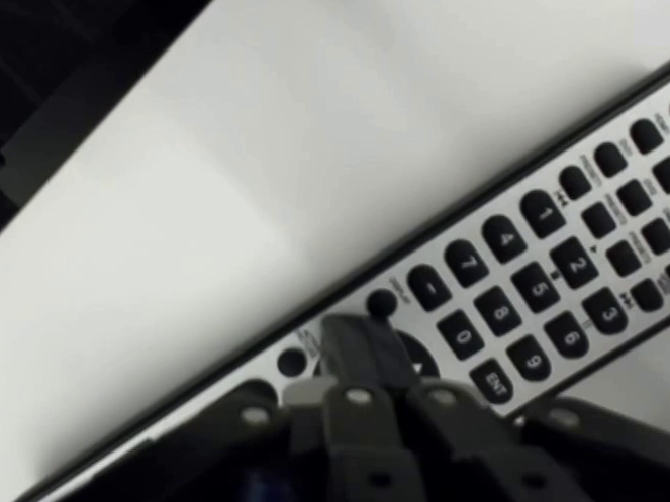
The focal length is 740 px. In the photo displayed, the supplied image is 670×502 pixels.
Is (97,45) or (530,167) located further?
(97,45)

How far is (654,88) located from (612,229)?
0.033m

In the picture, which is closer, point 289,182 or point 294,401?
point 294,401

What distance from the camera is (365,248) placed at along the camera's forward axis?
0.627ft

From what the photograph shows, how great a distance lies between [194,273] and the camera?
0.187m

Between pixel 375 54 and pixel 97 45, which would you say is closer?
pixel 375 54

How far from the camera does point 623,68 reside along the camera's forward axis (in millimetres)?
192

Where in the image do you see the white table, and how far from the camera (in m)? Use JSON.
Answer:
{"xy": [172, 292], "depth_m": 0.187}

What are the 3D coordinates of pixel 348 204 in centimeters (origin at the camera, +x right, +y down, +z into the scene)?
(0.3, -1.2, 18.9)

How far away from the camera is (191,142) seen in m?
0.182

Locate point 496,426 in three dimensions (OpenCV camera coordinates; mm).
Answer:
(25, 28, 123)

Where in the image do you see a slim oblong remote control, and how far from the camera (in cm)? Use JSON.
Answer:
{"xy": [507, 271], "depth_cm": 18.9}

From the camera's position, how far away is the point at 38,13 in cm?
78.6

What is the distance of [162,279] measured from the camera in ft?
0.611

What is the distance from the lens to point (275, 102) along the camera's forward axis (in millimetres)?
183

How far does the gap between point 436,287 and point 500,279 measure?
0.051ft

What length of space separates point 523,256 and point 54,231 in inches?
4.59

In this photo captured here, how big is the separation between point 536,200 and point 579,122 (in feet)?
0.073

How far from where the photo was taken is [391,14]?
18.4 centimetres
